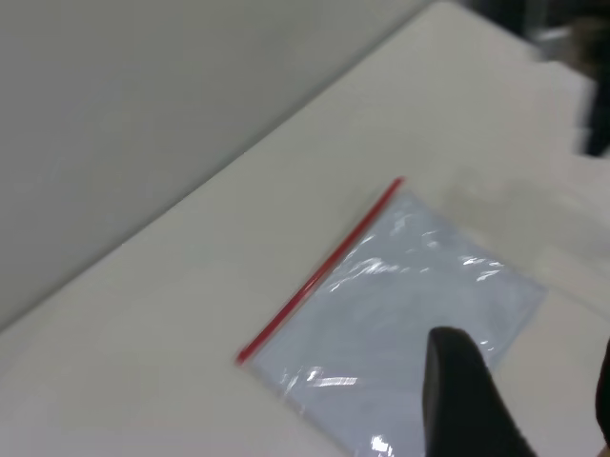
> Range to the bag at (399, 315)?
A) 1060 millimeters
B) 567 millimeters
B
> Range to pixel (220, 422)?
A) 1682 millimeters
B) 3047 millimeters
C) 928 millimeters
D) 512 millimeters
D
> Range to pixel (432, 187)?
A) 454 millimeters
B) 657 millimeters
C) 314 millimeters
B
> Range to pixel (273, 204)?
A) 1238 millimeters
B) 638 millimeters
B
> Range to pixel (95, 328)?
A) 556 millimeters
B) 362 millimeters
A
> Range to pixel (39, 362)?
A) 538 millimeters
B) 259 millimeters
A
